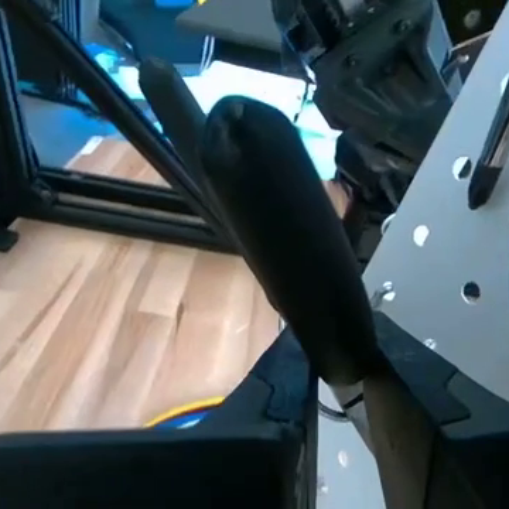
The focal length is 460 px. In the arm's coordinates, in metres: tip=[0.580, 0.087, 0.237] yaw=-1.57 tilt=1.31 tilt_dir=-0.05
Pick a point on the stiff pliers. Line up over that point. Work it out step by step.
Stiff pliers: pixel (277, 242)
Going straight down, the gripper lands: below the image
Offset right in the image ≈ -0.022 m
Offset up in the image ≈ -0.028 m, ignoring height (the point only appears above the landing spot because of the viewpoint)
Image right, in the arm's axes = (cos(yaw), sin(yaw)) = (cos(-1.57), sin(-1.57)) = (0.001, -1.000)
Image up, in the arm's axes = (-sin(yaw), cos(yaw)) = (1.000, 0.001)
Move = offset right × image right + offset up × image up = -0.022 × (0.001, -1.000) + (-0.028) × (1.000, 0.001) = (-0.028, 0.022) m
New position = tip + move = (0.580, 0.087) + (-0.028, 0.022) = (0.552, 0.109) m
Length of the move = √((-0.028)² + 0.022²) = 0.036 m
Lined up to begin with (within 0.02 m)? 0.036 ≥ 0.02, so no
